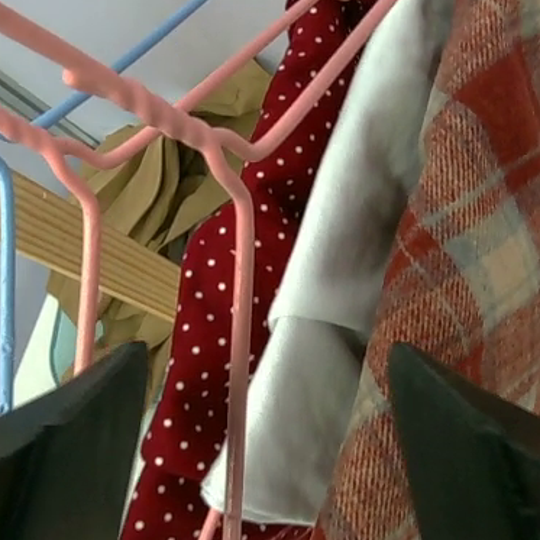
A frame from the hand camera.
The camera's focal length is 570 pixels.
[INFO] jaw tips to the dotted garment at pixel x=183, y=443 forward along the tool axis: 0.6 inches
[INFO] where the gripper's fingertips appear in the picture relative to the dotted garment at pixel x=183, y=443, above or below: above
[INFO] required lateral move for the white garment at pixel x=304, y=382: right
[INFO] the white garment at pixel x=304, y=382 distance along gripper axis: 1.1 inches
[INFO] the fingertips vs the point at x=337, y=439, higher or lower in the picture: higher
